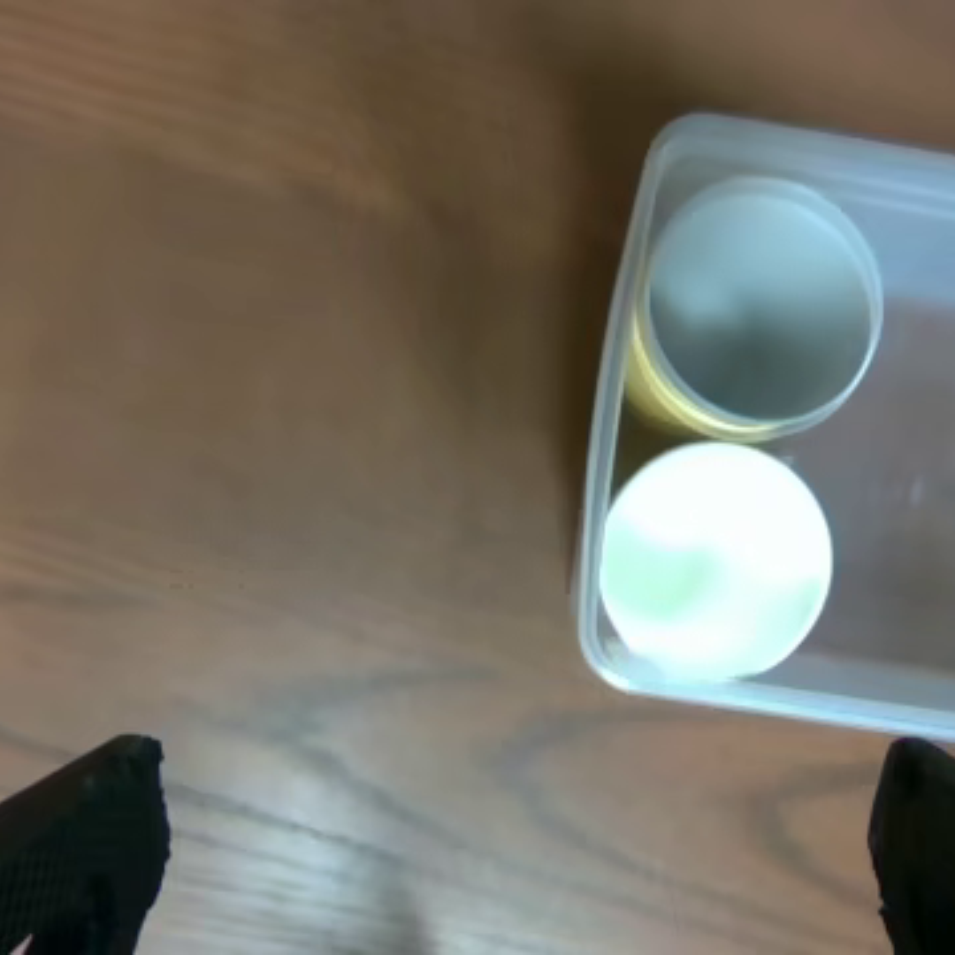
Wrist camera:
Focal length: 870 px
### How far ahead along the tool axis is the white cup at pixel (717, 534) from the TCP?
about 19.6 centimeters

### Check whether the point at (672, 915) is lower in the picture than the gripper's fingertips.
yes

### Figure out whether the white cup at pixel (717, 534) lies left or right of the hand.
right

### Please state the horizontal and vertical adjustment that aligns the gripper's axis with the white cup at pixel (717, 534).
7.5 centimeters right, 8.0 centimeters down

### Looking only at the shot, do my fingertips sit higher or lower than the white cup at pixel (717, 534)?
lower

